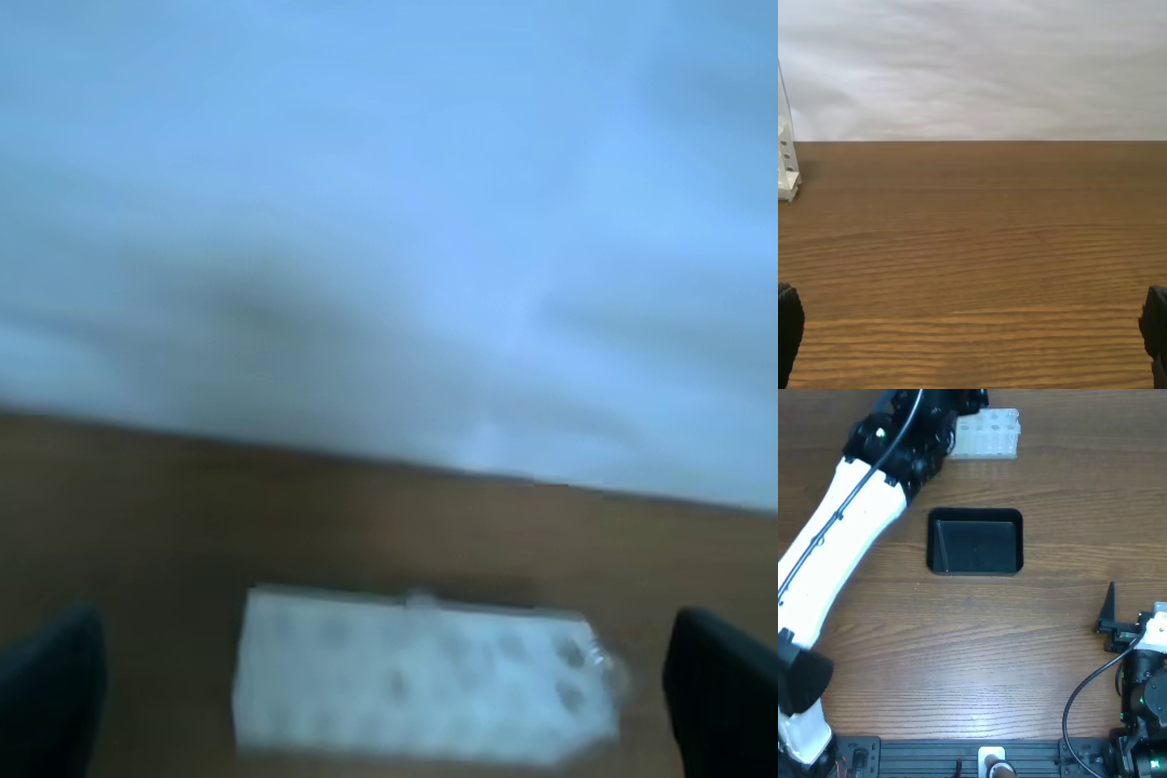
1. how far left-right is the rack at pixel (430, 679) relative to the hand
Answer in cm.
right: 1.3
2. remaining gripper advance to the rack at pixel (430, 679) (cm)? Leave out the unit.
16.6
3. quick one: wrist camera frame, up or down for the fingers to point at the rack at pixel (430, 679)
down
